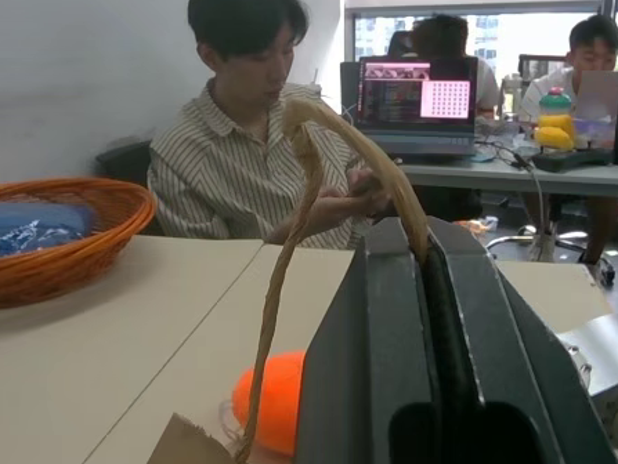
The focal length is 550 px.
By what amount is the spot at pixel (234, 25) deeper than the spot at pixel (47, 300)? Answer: That's about 24.4 cm.
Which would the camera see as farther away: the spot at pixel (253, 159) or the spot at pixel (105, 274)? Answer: The spot at pixel (253, 159) is deeper.
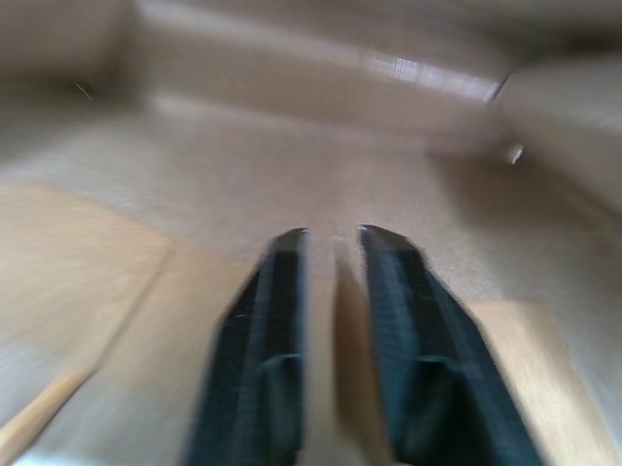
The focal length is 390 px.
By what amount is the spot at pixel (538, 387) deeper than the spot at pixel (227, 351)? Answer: That's about 3.3 cm.
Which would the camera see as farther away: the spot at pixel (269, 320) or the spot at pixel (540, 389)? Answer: The spot at pixel (540, 389) is deeper.
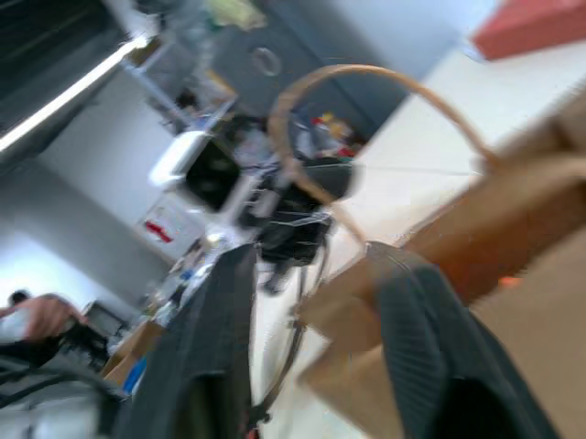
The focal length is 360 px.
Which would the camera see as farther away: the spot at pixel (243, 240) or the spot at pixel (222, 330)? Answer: The spot at pixel (243, 240) is deeper.
